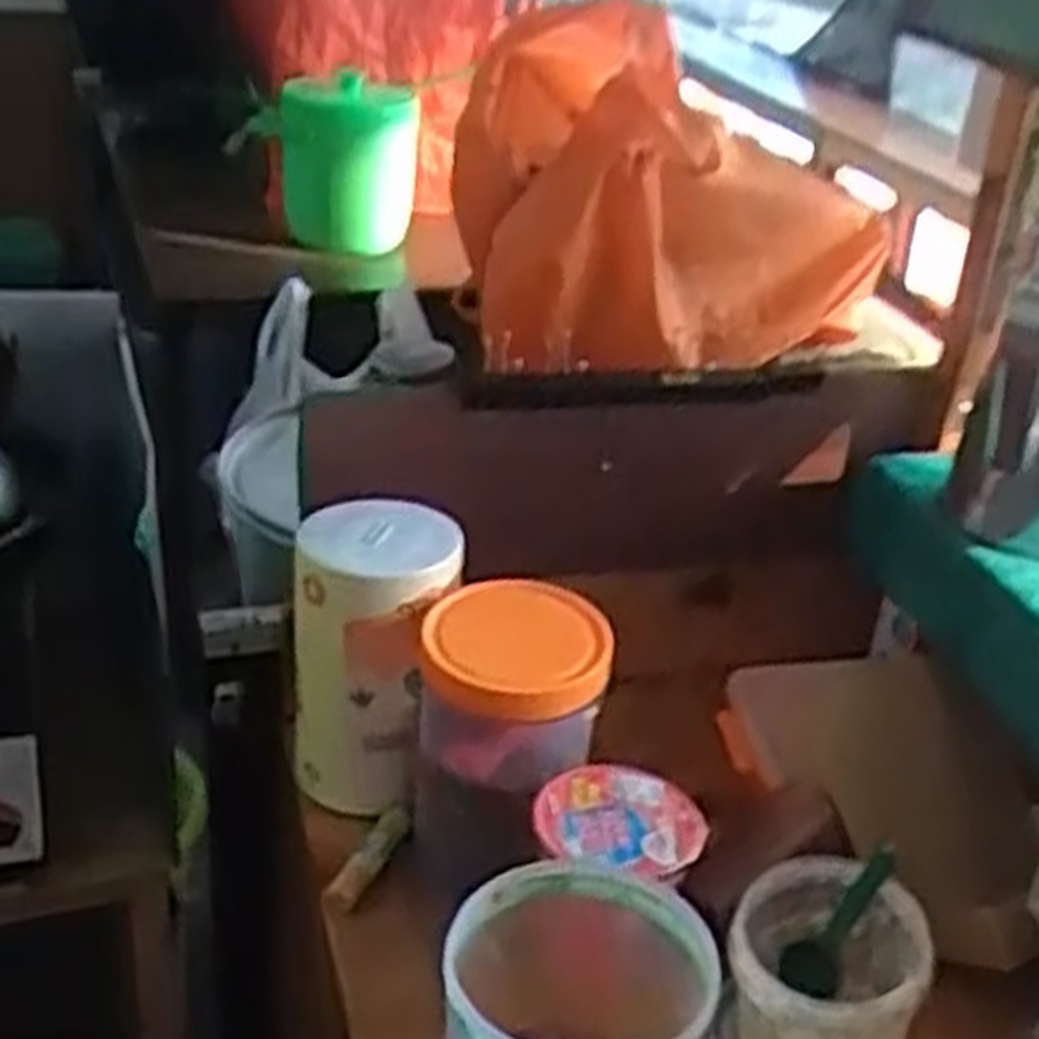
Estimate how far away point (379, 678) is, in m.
0.93
